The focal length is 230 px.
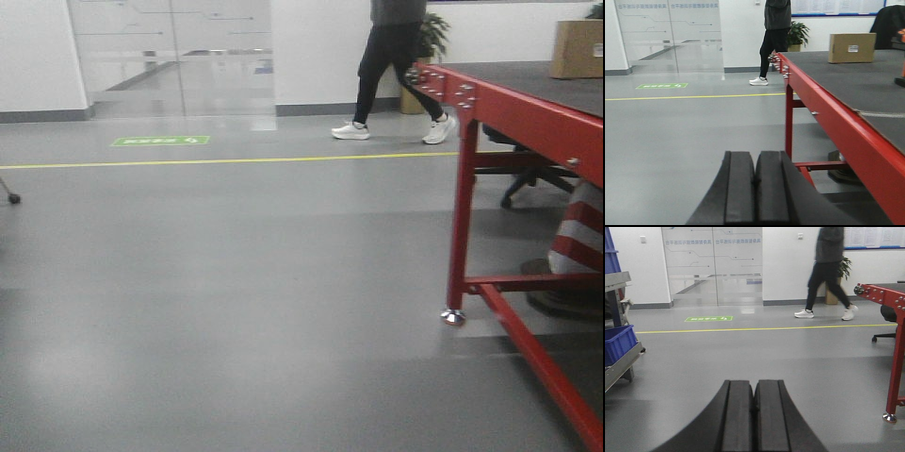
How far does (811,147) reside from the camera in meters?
1.90

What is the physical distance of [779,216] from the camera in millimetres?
83

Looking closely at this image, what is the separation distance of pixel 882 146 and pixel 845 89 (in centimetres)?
39.6

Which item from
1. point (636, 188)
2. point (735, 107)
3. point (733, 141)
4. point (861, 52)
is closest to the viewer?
point (861, 52)

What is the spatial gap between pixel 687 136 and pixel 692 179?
0.61 meters

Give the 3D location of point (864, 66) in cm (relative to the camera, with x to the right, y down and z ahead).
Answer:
(46.6, -16.7, 100.6)

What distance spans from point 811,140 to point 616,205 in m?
1.46

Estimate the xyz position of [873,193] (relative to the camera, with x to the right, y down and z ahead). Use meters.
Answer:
(0.196, 0.147, 0.392)

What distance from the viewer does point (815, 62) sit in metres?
1.08

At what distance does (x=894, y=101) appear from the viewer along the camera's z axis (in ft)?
2.22

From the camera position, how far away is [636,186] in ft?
4.82

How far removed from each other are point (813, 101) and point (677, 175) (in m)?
1.14

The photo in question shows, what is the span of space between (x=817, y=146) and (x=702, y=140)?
95.5cm

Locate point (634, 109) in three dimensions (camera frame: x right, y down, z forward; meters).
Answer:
(-1.381, 0.051, 2.688)

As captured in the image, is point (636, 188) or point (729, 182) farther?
point (636, 188)

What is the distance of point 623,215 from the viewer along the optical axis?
1.25 meters

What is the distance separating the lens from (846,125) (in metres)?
0.54

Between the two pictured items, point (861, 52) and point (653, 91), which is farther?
point (653, 91)

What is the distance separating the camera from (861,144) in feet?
1.50

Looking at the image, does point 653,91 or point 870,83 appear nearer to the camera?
point 870,83

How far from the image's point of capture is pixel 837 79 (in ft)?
2.89

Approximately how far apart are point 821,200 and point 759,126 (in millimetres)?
2145

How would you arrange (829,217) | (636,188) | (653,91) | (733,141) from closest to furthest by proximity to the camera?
1. (829,217)
2. (636,188)
3. (733,141)
4. (653,91)
